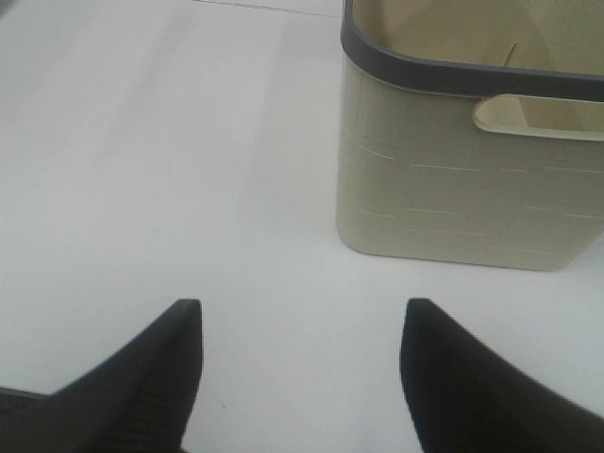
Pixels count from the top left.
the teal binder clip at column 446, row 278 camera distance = no teal binder clip in view
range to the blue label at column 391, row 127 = can't see any blue label
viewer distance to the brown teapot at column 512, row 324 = brown teapot not visible
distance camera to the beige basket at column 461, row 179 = 0.32m
